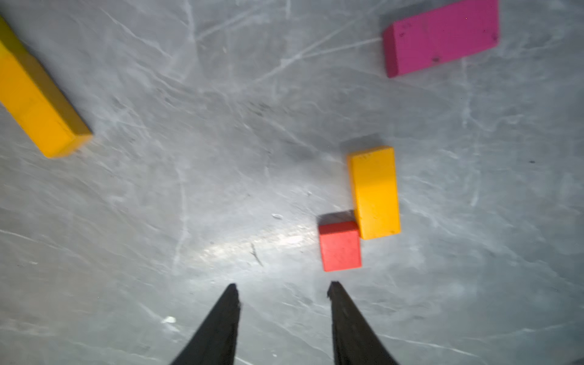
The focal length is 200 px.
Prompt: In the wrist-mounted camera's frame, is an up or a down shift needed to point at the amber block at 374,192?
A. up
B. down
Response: A

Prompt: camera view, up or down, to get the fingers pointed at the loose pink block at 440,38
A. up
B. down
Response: A

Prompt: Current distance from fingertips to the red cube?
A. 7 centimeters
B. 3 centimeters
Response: A

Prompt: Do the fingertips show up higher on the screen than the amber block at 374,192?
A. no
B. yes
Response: A

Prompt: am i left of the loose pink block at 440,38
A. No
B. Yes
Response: B

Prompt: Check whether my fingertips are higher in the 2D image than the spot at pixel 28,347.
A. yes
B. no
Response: A

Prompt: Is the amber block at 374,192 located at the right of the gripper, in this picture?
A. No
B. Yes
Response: B

